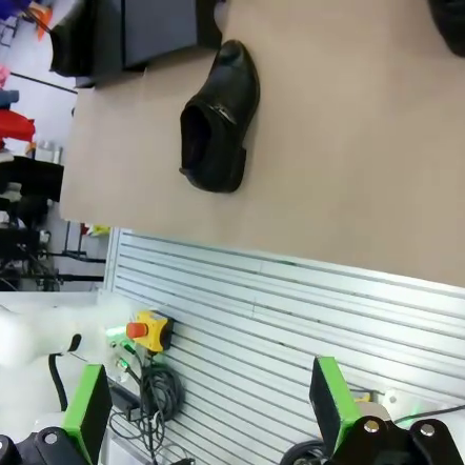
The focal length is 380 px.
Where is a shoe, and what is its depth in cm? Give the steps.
Location: (217, 118)
Endpoints: (184, 107), (250, 122)
Apparent size = √((250 - 184)² + (122 - 107)²) = 68 px
Actual size ≈ 10.6 cm
Distance = focal length × actual size / apparent size = 380 × 10.6 / 68 = 59.2 cm
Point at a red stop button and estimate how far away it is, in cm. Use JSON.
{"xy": [138, 331], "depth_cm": 84.0}
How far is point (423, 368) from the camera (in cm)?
51.9
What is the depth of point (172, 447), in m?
0.880
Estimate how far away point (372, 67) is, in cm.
45.6
